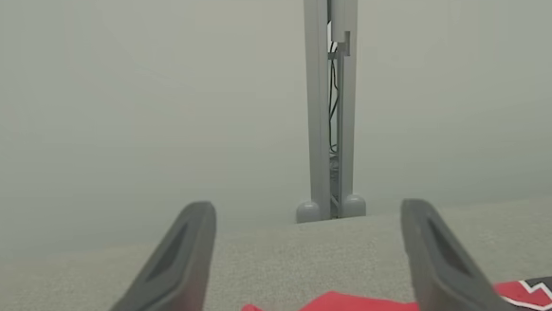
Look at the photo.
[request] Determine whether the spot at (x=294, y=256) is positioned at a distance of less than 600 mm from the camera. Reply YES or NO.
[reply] YES
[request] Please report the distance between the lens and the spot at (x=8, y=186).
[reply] 699 mm
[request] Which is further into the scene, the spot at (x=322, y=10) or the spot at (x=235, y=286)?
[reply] the spot at (x=322, y=10)
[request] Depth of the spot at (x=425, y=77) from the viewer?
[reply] 679 mm
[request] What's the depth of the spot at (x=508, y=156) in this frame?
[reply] 740 mm
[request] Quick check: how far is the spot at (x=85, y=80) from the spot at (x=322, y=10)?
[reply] 329 mm
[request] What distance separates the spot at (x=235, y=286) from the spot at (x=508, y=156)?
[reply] 566 mm
